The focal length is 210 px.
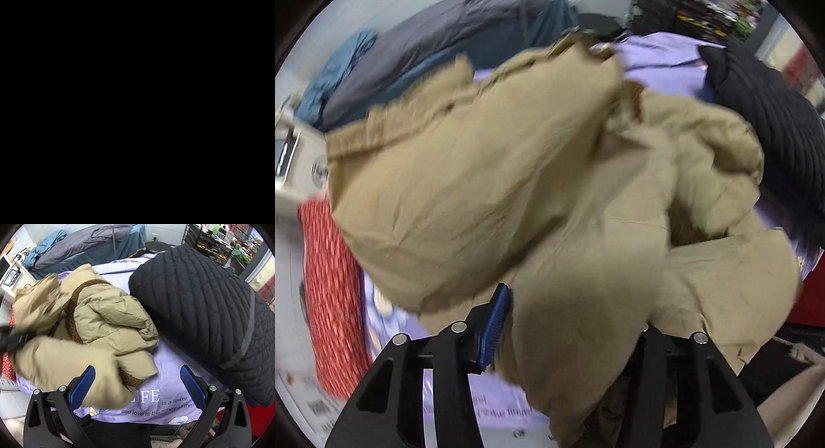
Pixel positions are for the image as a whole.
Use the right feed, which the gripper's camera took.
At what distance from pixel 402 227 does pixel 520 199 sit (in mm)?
70

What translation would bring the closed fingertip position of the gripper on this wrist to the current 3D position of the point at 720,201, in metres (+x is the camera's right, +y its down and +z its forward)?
(0.163, -0.063, 0.019)

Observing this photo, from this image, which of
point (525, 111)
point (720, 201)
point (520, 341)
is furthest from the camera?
point (720, 201)

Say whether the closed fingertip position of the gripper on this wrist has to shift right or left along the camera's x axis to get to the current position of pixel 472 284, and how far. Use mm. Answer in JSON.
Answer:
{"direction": "left", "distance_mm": 45}

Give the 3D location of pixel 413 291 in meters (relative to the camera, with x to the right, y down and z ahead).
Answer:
(-0.086, 0.038, 0.109)

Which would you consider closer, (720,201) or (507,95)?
(507,95)

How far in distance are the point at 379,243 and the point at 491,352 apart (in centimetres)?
9.3

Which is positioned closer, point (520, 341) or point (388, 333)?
point (520, 341)

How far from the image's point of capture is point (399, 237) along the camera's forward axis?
0.098m

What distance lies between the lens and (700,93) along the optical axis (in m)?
0.281

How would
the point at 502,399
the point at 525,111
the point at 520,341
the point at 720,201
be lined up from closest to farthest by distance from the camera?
the point at 520,341 < the point at 525,111 < the point at 720,201 < the point at 502,399

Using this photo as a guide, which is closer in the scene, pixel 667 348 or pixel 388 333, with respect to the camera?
pixel 667 348

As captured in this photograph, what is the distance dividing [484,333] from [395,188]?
0.307ft

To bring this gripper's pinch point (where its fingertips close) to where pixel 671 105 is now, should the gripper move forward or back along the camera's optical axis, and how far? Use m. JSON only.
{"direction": "forward", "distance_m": 0.049}

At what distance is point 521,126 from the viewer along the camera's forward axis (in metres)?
0.104

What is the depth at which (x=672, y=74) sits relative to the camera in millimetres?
304

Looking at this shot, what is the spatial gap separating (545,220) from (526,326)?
0.056 meters

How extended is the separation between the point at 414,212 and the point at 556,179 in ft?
0.265

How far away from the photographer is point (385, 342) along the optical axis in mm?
259

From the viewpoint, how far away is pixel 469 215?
0.342 feet

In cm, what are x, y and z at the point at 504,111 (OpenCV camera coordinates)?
(-2.6, -7.0, 10.6)

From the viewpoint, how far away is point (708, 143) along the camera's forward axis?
0.533ft

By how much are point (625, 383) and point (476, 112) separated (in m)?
0.155

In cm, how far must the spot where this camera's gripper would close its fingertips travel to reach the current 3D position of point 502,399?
26.1

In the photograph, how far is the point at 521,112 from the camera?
0.106 m

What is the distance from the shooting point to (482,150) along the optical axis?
0.338 ft

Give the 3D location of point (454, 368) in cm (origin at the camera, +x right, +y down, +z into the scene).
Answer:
(-2.9, 4.2, 4.9)
